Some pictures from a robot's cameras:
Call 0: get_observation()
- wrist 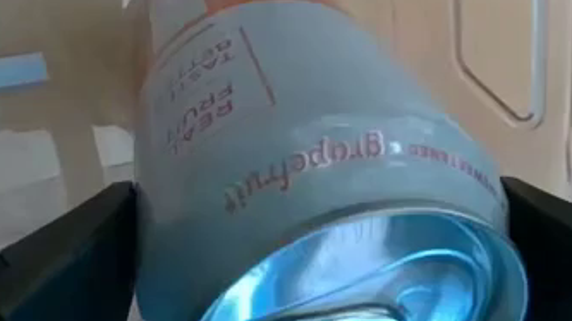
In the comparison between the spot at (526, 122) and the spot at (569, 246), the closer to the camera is the spot at (569, 246).
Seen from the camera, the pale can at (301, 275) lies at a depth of 3 inches.
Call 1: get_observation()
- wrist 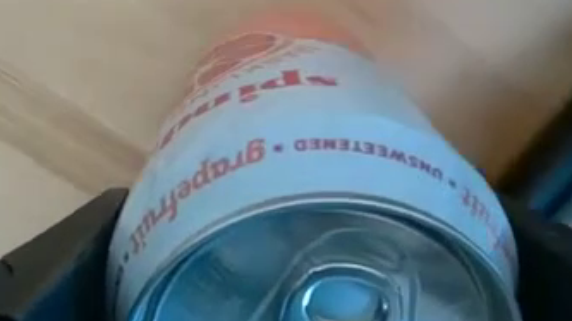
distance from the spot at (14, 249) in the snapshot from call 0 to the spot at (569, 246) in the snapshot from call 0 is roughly 3 inches
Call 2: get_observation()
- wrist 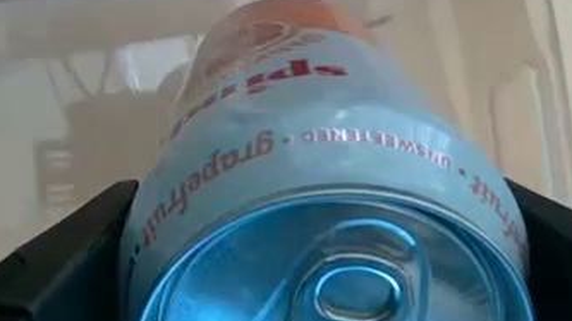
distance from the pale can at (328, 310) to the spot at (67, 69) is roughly 9 inches
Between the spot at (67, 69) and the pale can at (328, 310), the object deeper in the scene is the spot at (67, 69).
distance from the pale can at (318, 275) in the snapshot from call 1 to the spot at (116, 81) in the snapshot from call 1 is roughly 5 inches
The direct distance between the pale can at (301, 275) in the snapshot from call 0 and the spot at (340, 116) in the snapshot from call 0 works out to 1 inch.
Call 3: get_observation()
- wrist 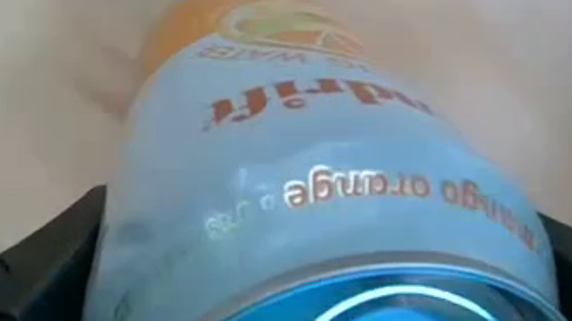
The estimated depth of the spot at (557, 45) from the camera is 7 inches.
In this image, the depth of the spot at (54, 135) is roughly 8 inches.
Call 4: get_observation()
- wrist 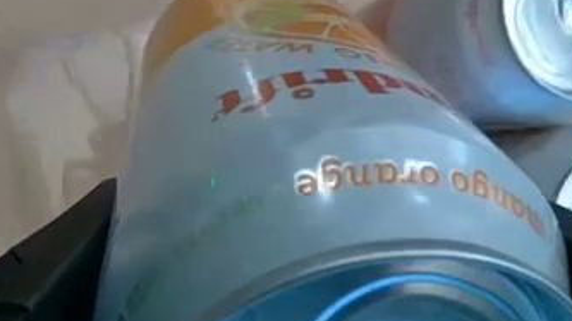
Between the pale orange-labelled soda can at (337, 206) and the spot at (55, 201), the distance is 9 inches.
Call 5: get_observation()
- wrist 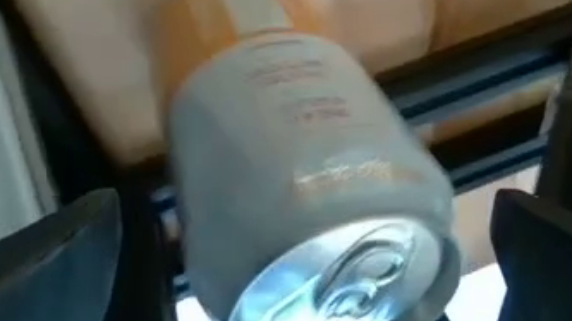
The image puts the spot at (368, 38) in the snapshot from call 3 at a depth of 7 inches.
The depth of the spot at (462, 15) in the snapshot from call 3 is 7 inches.
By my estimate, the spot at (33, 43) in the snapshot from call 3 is 7 inches from the camera.
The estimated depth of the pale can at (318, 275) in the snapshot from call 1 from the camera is 3 inches.
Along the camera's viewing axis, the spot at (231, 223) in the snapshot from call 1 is 3 inches out.
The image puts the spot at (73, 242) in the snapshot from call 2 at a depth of 3 inches.
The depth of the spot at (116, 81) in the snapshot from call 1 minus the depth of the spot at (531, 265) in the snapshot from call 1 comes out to 4 inches.
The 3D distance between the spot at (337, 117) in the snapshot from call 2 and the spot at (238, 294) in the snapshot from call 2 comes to 1 inch.
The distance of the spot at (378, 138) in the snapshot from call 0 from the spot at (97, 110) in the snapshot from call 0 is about 5 inches.
